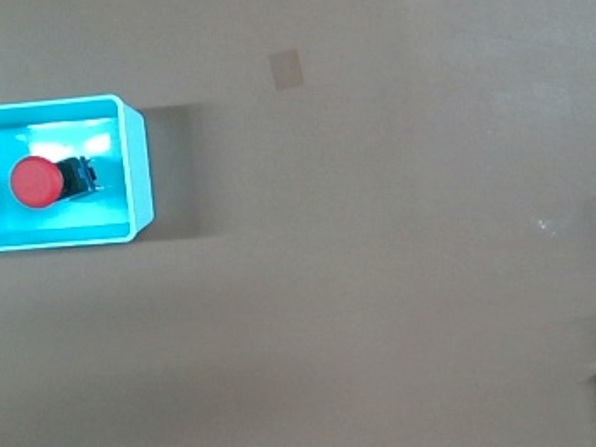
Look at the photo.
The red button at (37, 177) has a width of 3.8cm.
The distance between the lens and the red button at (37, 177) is 48.8cm.
